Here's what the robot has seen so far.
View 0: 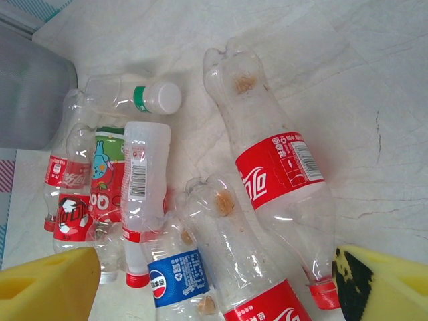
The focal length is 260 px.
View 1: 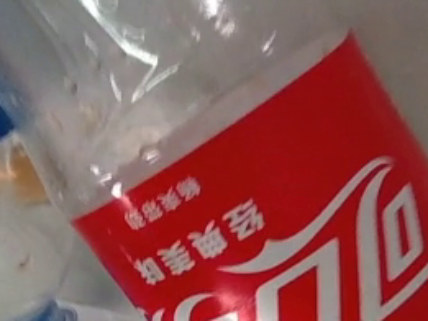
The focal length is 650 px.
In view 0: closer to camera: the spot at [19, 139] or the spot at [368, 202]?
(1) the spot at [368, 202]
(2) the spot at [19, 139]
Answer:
(1) the spot at [368, 202]
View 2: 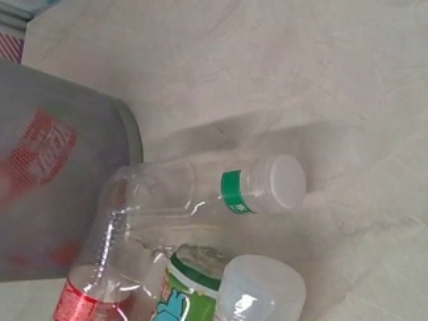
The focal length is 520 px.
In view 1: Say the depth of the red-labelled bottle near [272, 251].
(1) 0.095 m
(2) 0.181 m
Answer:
(1) 0.095 m
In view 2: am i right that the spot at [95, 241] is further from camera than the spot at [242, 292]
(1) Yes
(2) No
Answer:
(1) Yes
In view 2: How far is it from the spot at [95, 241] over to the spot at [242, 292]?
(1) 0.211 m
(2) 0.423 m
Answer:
(1) 0.211 m
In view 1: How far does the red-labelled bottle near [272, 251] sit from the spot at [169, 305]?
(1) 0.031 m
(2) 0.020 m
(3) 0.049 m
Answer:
(2) 0.020 m
